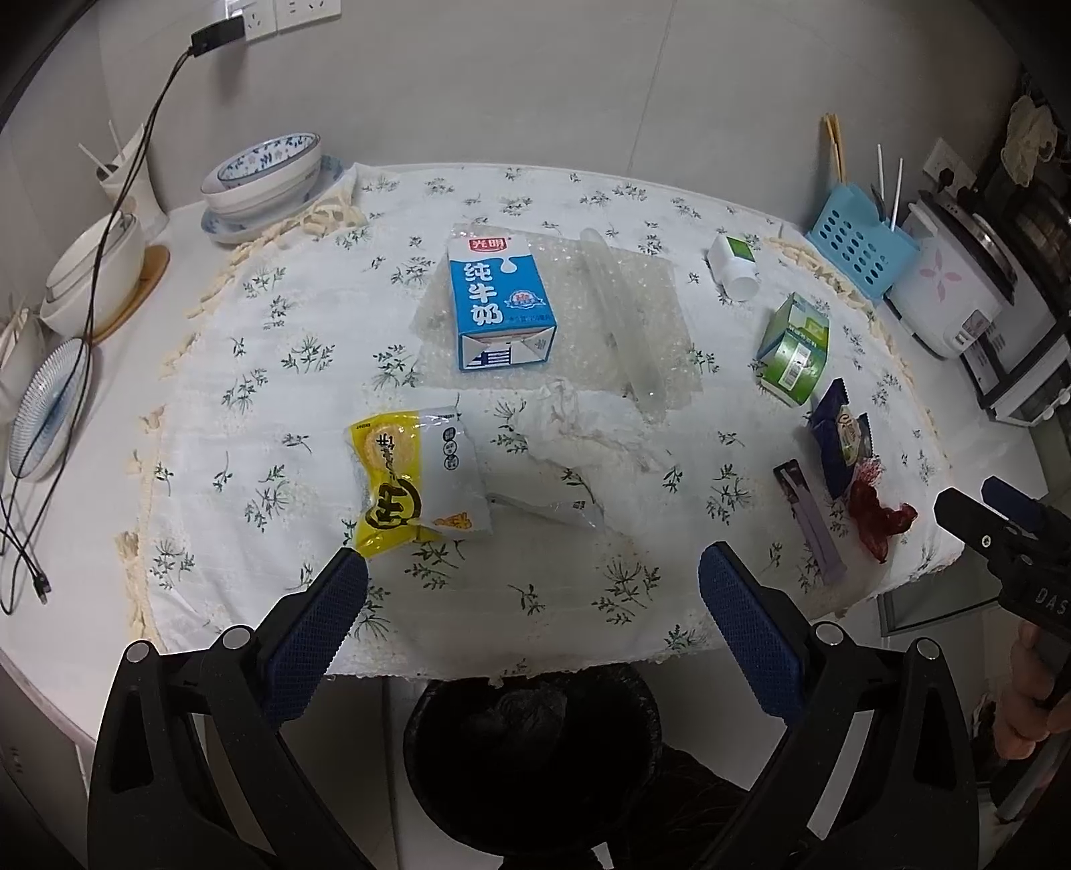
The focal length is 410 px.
Input: will need to grip the blue milk carton located at (507, 324), how wide is it
[centimetres]
Output: 6.4
Input: What depth does the camera see the blue milk carton located at (507, 324) at? [centimetres]
Output: 26.0
